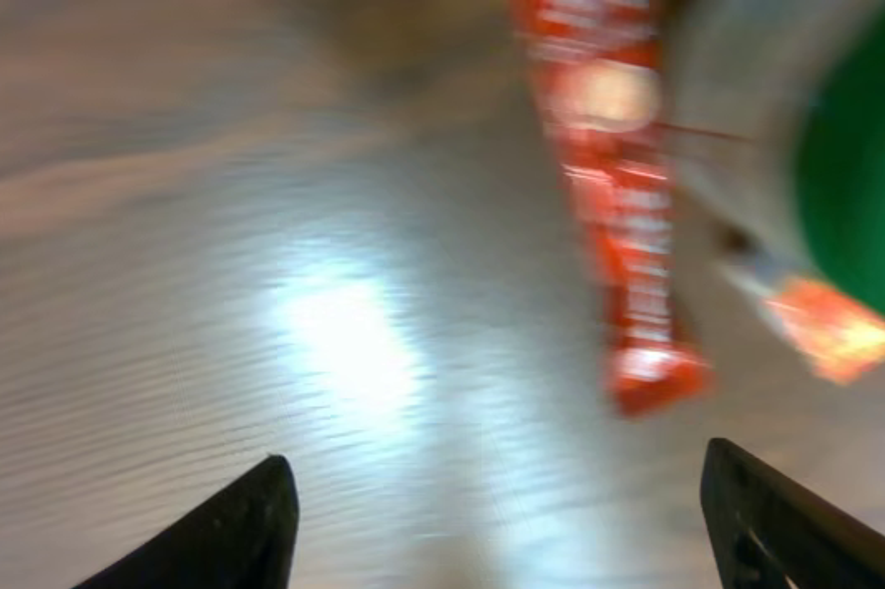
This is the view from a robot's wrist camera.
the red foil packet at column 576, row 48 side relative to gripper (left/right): right
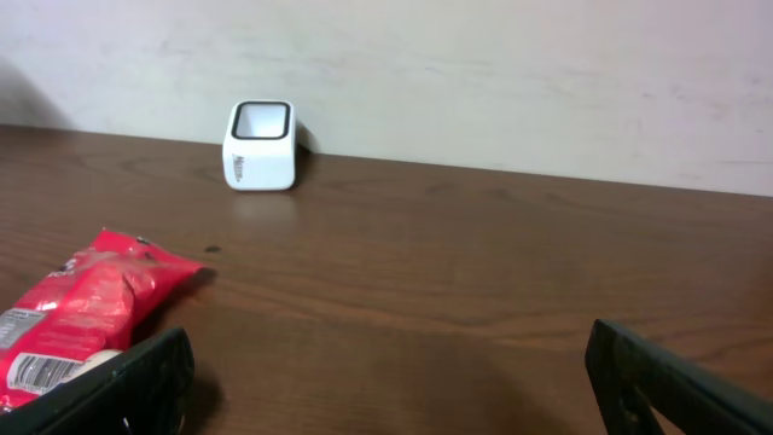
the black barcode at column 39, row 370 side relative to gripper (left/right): left
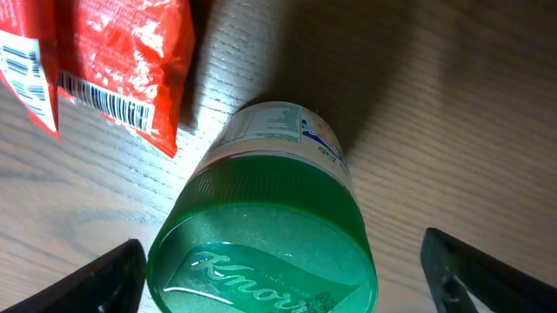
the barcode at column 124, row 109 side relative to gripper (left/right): left
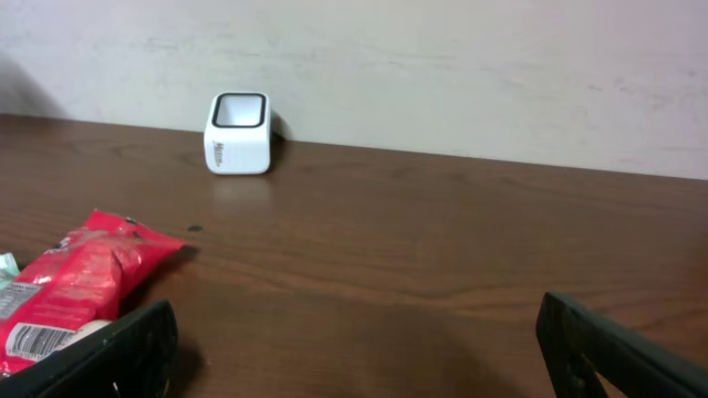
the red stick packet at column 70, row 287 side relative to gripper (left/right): left
